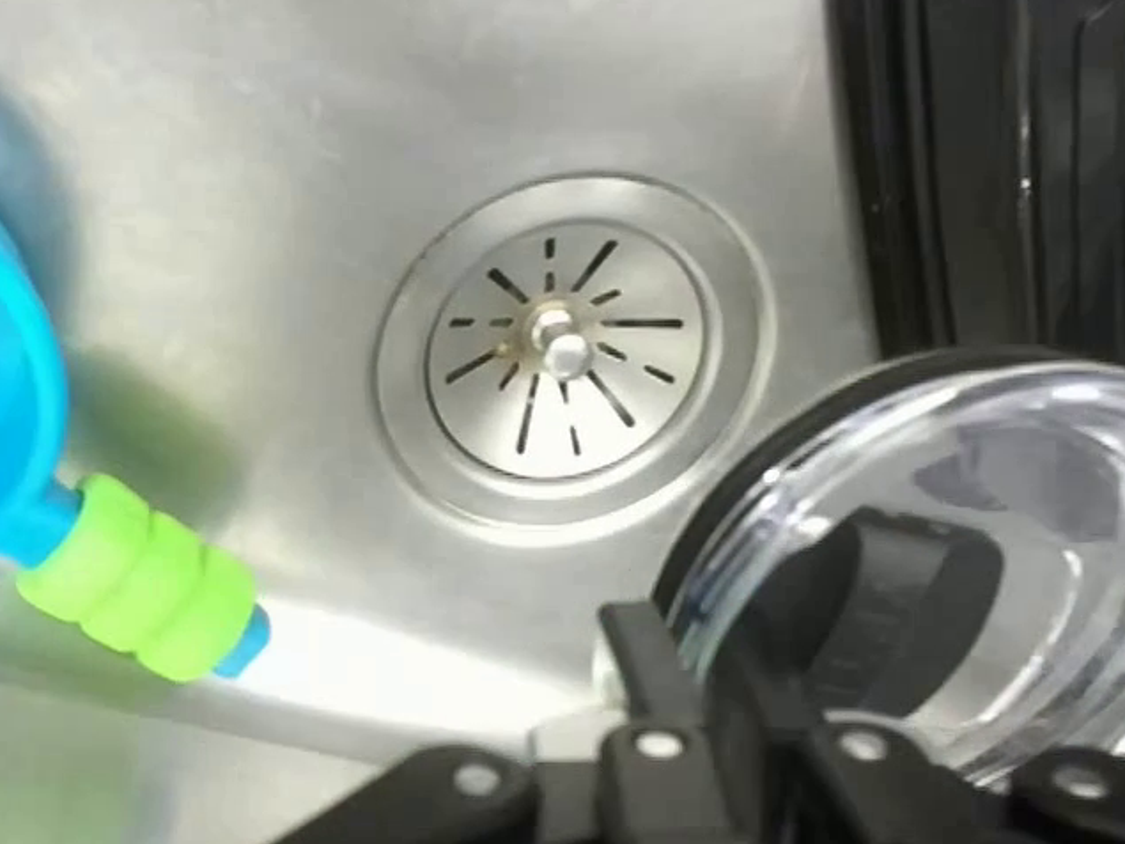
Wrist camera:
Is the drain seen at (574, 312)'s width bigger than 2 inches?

Yes

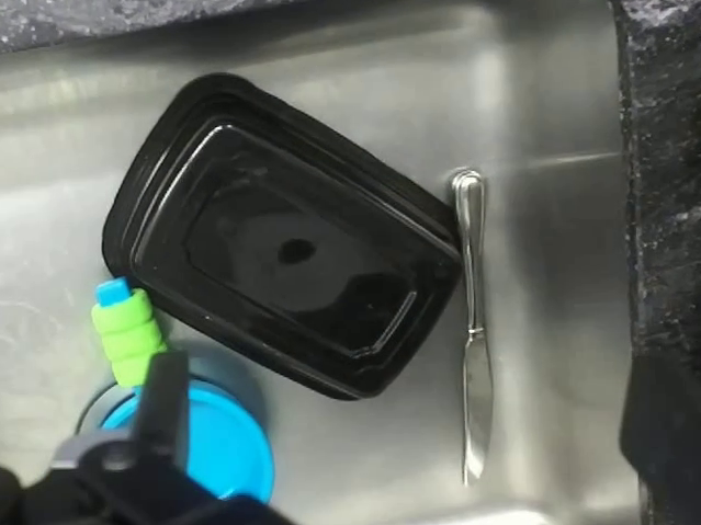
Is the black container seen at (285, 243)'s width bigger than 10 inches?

No

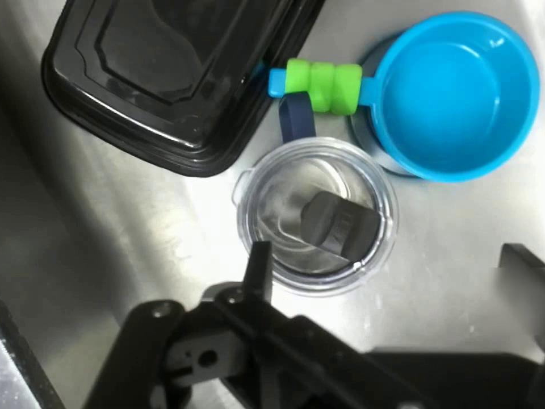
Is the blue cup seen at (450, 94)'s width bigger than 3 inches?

Yes

